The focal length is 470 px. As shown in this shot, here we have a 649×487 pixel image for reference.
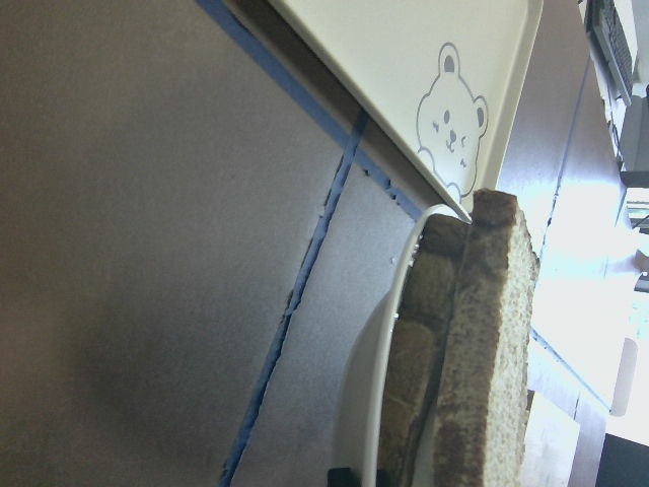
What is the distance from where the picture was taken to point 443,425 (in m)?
0.124

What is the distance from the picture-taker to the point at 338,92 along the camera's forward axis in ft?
0.873

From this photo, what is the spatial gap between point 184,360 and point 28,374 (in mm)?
61

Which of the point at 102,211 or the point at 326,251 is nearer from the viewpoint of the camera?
the point at 102,211

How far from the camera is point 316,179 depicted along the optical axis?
0.261m

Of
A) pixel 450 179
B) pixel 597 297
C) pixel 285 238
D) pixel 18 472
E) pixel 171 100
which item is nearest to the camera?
pixel 18 472

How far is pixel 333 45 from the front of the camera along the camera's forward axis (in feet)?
0.842

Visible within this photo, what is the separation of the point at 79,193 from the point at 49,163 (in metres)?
0.014

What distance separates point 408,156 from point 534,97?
0.268m

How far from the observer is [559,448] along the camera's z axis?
0.714m

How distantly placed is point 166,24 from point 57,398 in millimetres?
147

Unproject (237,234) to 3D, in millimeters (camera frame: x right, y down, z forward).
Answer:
(-41, -5, 224)

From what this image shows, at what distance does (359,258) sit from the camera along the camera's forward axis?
298 mm

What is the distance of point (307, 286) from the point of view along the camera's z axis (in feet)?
0.866

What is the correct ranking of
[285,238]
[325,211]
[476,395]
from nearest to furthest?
1. [476,395]
2. [285,238]
3. [325,211]

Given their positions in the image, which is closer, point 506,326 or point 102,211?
point 506,326

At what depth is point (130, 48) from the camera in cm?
17.6

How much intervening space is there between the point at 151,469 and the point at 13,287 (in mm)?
98

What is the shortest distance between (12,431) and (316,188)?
17.3cm

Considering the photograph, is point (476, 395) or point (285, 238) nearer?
point (476, 395)

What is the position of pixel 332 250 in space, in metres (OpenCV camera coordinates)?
(0.004, 0.002, 0.277)

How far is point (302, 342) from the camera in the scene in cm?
26.5

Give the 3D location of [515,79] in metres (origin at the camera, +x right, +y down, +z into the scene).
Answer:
(0.182, -0.159, 0.450)
